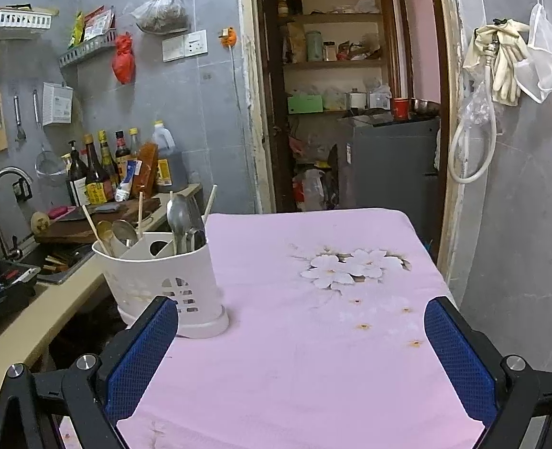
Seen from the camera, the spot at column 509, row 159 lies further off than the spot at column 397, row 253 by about 20.2 cm.
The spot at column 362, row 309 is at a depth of 37.5 cm.
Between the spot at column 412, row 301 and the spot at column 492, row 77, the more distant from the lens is the spot at column 492, row 77.
